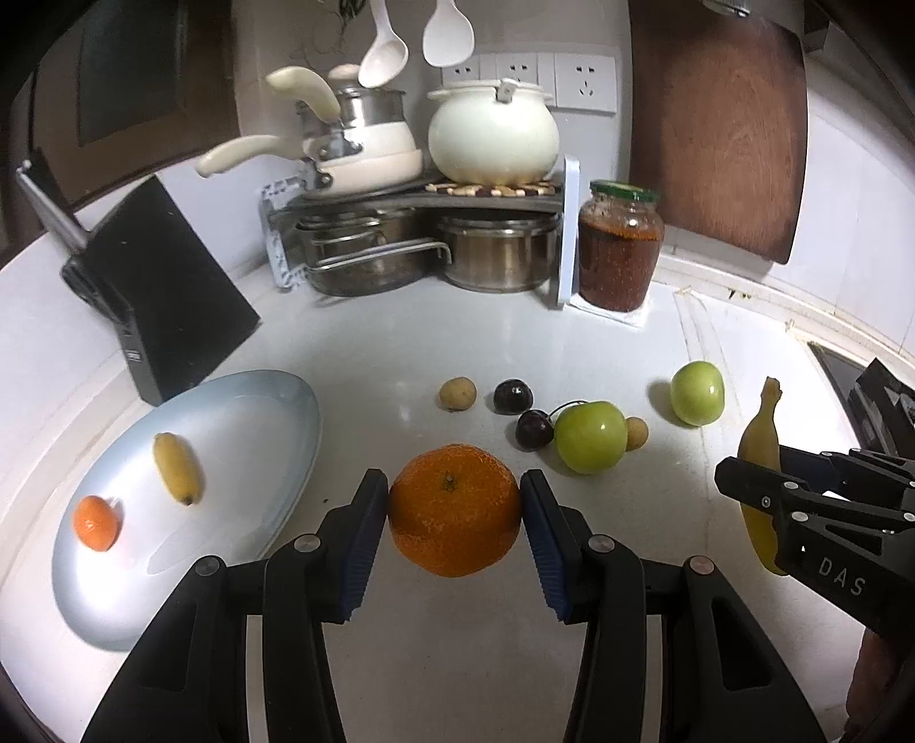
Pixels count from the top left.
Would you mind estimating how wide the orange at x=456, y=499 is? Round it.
4 centimeters.
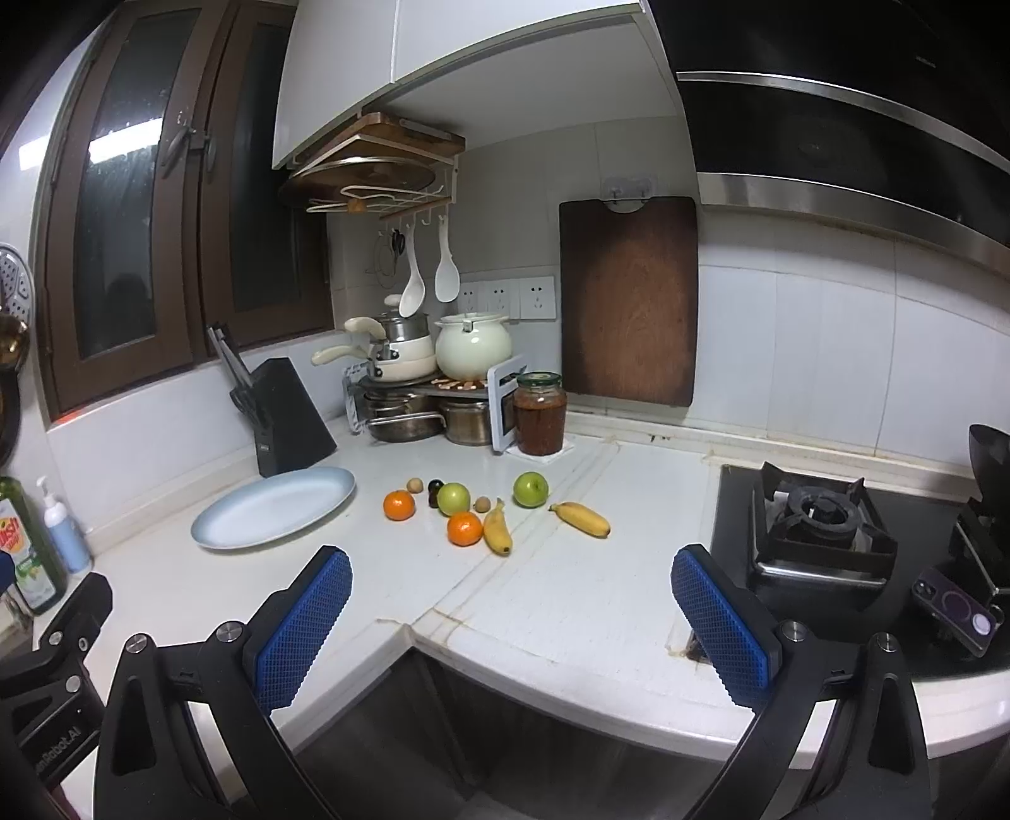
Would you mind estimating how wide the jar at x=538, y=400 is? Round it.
9 centimeters.
